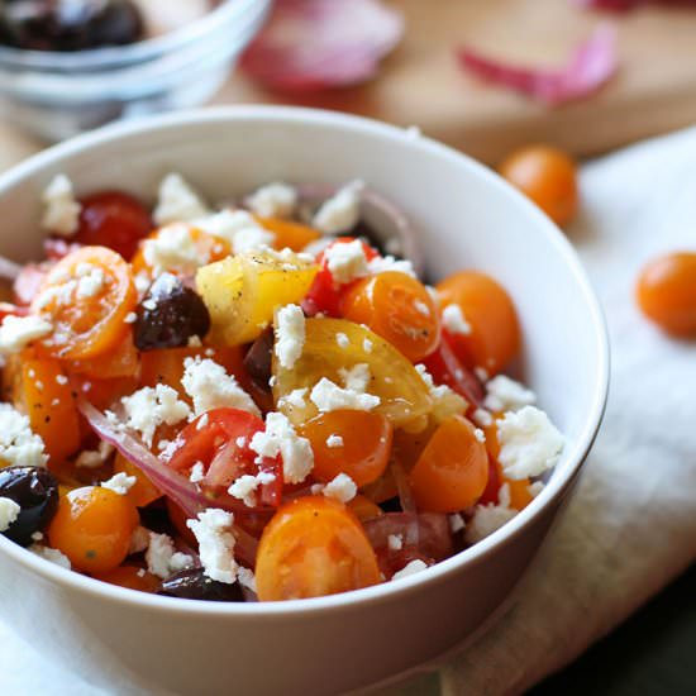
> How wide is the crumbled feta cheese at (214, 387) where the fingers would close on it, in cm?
1.1cm
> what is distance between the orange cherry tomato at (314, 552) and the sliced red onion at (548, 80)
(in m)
0.254m
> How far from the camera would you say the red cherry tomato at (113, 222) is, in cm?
40.0cm
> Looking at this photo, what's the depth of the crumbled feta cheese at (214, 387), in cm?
33.2cm
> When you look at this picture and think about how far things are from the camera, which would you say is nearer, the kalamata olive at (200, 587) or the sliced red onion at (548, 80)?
the kalamata olive
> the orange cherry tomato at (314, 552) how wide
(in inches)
0.9in
